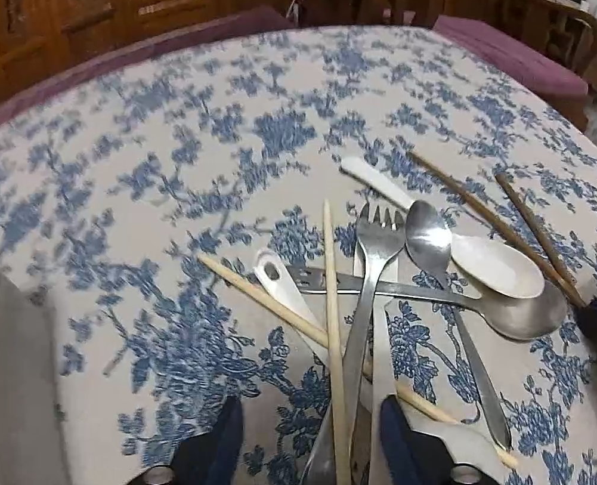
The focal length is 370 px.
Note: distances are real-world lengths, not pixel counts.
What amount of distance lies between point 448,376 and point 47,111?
0.533 metres

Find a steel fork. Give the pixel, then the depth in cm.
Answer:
[370,290], 18.4 cm

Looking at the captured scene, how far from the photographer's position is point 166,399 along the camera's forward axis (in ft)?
0.500

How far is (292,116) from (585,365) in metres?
0.289

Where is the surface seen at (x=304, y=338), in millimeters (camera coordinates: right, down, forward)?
(3, 46, 172)

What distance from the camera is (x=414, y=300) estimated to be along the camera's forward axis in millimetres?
186

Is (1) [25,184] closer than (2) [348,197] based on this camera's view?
No

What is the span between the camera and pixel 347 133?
0.291 metres

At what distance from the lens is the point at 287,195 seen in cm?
24.0

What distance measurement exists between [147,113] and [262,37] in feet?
0.787

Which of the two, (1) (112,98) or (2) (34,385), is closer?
(2) (34,385)

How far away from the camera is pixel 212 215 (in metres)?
0.230

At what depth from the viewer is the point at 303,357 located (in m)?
0.167

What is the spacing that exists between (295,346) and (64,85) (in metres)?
0.953

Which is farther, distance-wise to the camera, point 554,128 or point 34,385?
point 554,128

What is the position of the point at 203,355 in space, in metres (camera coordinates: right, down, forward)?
(-0.047, 0.053, 0.168)

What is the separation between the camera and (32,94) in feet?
2.490

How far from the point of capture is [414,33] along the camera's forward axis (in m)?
0.521
